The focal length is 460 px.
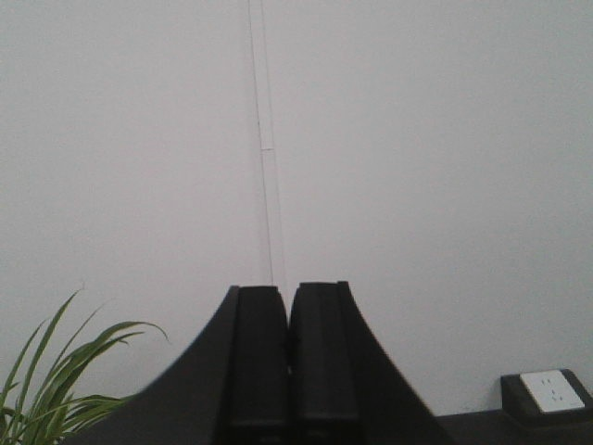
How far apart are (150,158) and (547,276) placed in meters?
0.83

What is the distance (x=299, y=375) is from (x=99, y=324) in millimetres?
880

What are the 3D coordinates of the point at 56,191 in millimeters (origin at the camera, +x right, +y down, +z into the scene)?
(-427, -21, 861)

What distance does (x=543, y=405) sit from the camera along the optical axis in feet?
2.83

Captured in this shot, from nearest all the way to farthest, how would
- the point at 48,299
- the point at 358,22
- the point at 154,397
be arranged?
the point at 154,397, the point at 48,299, the point at 358,22

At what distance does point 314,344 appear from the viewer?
89mm

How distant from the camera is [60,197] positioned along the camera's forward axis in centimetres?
86.2

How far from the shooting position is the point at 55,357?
0.85 metres

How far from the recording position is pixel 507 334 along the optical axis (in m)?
0.93

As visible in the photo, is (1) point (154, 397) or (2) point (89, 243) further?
(2) point (89, 243)

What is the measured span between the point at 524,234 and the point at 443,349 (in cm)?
28.6

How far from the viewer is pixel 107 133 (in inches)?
34.25

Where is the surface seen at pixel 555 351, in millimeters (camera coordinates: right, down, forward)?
(550, 305, 942)

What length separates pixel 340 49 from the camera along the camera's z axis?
2.986 feet

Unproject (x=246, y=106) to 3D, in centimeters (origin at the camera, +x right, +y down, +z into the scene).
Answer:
(-7.8, -18.8, 89.2)

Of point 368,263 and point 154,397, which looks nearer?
point 154,397

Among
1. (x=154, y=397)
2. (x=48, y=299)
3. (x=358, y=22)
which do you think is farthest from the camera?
(x=358, y=22)

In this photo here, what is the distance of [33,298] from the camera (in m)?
0.86

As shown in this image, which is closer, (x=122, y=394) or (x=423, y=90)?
(x=122, y=394)

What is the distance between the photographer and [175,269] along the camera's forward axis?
87.8 cm

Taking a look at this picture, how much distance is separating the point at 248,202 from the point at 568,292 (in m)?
0.68
